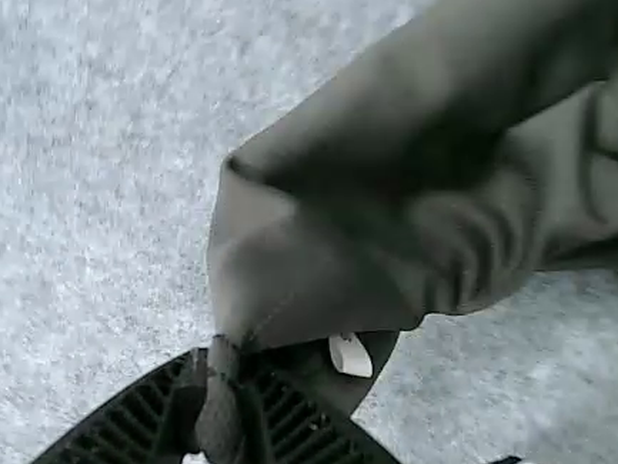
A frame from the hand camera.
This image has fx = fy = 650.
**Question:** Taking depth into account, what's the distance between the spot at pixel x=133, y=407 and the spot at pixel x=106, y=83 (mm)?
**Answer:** 188 mm

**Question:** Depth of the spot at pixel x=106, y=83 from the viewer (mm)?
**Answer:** 264 mm

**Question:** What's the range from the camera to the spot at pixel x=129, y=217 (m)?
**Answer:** 0.266 m

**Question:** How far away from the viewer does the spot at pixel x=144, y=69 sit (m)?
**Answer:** 0.259 m

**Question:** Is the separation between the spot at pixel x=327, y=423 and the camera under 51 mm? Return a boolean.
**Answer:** false

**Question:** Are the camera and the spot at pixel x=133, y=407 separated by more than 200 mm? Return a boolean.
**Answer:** false

